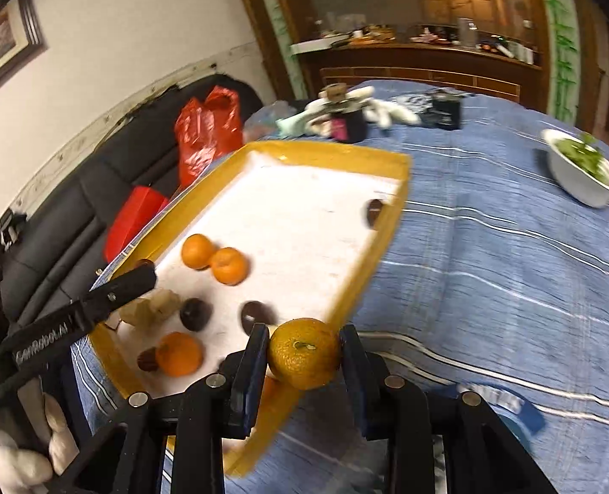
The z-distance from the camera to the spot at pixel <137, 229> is 68.7cm.
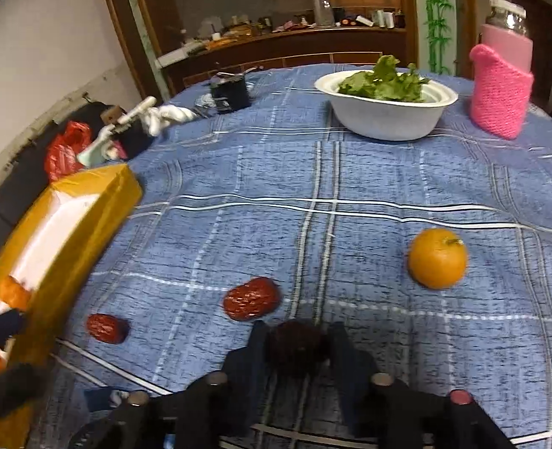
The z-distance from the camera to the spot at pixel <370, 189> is 19.2cm.
